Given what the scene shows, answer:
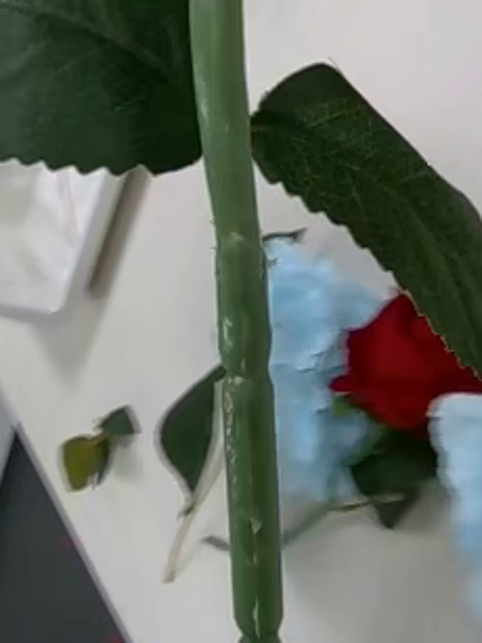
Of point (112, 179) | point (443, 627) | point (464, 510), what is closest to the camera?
point (464, 510)

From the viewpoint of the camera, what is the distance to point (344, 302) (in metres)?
0.494

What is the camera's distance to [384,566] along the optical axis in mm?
479

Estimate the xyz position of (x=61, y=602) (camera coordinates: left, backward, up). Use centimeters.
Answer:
(55.5, -257.5, -87.0)

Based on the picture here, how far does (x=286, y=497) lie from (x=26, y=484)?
252.7 cm

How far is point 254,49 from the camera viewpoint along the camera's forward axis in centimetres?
67.3

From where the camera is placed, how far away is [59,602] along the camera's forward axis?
101.94 inches

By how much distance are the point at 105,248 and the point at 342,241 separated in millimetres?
369

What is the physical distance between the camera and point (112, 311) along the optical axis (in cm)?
82.4

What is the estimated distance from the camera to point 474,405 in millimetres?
321

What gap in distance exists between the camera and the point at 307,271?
507 mm

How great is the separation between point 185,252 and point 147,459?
0.184 m

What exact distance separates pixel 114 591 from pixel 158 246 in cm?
31.4

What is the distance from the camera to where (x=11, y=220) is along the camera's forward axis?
101.0 centimetres

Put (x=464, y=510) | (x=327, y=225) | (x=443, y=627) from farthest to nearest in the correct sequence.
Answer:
(x=327, y=225)
(x=443, y=627)
(x=464, y=510)

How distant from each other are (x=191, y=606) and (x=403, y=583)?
0.735 feet

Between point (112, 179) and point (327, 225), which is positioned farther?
point (112, 179)

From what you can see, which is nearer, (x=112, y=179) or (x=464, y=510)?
(x=464, y=510)

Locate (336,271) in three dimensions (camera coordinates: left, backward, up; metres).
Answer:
(-0.062, -0.533, 0.033)

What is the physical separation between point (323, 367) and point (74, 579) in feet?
7.442

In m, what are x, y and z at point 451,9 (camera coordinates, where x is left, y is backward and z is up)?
(-0.129, -0.496, 0.191)

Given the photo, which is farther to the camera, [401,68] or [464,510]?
[401,68]

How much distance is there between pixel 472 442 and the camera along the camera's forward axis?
0.316 metres
